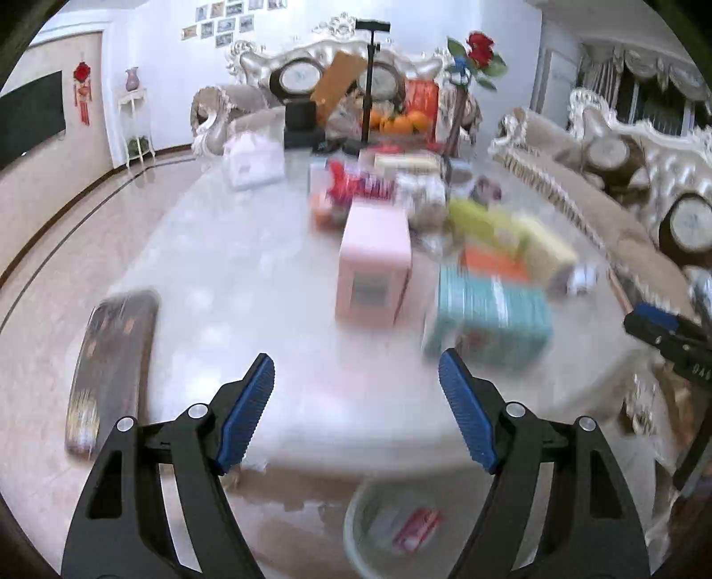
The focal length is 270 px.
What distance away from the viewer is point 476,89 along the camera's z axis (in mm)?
1962

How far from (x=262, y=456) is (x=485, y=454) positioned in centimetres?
12.0

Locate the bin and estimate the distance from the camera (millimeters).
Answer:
[356, 516], 107 millimeters

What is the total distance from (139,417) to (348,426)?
133 millimetres

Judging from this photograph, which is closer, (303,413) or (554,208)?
(303,413)

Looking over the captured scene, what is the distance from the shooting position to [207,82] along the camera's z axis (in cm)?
190.0

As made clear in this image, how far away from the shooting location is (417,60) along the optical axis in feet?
4.836

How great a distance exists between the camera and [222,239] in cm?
27.4

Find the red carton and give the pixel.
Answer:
[416, 530]

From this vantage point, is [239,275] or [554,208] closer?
[239,275]

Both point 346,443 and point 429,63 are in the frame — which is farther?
point 429,63

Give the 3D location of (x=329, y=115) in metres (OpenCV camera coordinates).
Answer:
(-0.076, -0.491, 0.657)

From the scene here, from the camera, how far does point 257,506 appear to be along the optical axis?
10.4 cm

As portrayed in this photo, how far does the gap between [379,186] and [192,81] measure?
3.150m

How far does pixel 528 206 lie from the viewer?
17.24 inches

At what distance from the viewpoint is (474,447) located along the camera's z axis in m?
0.069

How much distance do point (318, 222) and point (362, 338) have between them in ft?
0.505

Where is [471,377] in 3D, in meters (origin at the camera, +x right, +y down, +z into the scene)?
(0.041, 0.031, 0.088)

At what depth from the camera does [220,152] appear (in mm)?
1268
